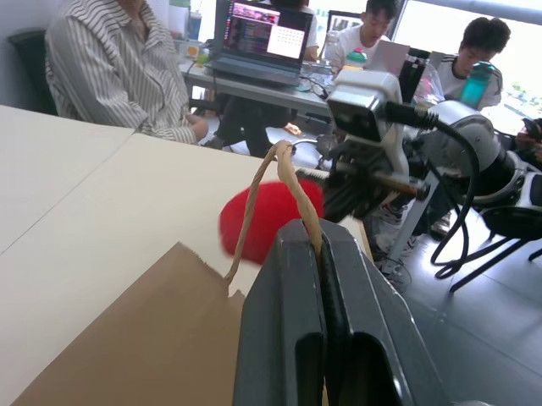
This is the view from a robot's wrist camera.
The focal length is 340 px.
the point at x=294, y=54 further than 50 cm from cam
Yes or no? Yes
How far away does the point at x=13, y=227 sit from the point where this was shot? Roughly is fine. 42 cm
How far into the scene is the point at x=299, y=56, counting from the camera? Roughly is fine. 122 cm
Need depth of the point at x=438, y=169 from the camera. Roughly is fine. 35 cm
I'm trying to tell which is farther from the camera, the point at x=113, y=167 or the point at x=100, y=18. The point at x=100, y=18
